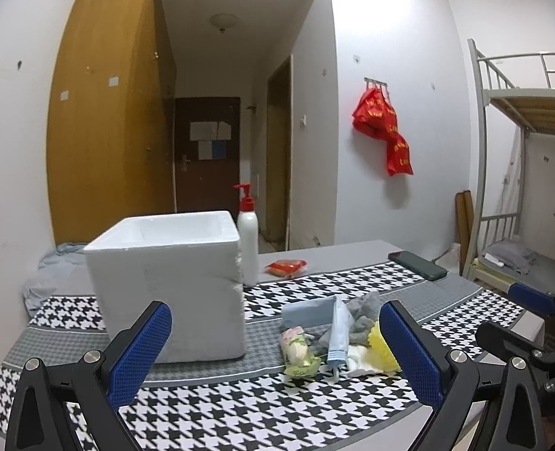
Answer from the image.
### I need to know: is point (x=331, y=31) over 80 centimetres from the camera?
Yes

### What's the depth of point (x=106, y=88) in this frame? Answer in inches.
Its depth is about 42.0 inches.

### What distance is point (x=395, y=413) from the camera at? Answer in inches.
Looks like 7.5 inches.

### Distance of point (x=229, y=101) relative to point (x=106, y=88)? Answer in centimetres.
Roughly 281.9 centimetres in a straight line.

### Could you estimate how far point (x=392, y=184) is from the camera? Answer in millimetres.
About 1650 millimetres from the camera.

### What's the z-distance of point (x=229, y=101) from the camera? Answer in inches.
142.6 inches.

